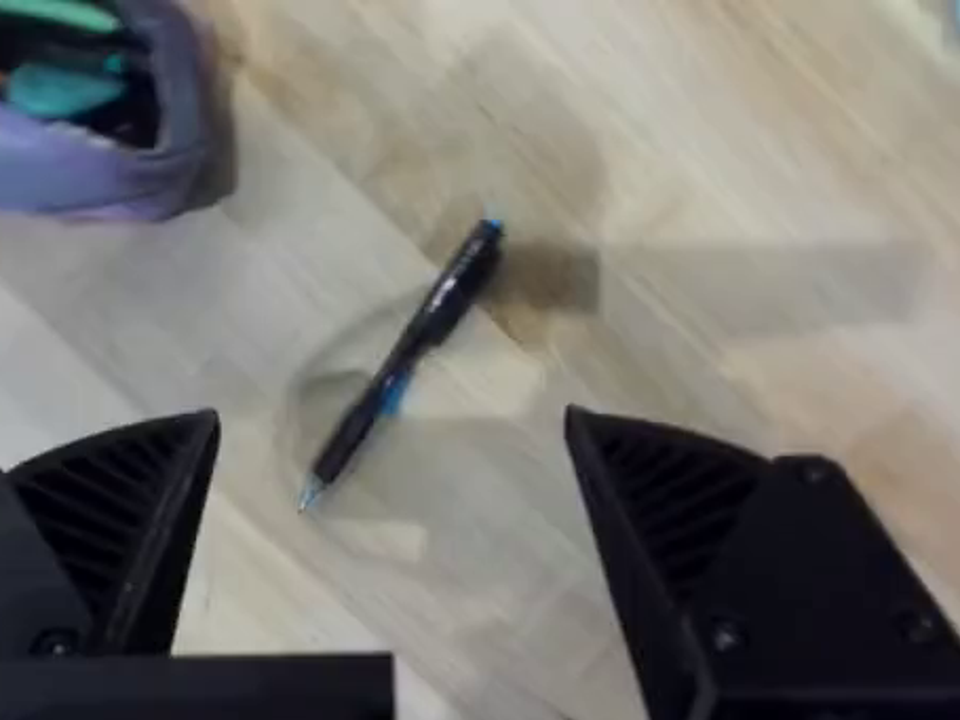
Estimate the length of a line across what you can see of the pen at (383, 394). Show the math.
Actual size ≈ 14.7 cm
Edges: (303, 510), (500, 226)
Size in the image = √((500 − 303)² + (510 − 226)²) = 346 px
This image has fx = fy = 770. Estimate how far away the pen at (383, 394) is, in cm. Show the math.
Depth = focal length × actual size ÷ size in the image = 770 × 14.7 ÷ 346 = 32.7 cm
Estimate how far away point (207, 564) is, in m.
0.35
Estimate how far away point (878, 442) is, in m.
0.30
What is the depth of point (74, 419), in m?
0.34
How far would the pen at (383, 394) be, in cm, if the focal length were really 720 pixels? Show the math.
Depth = focal length × actual size ÷ size in the image = 720 × 14.7 ÷ 346 = 30.6 cm
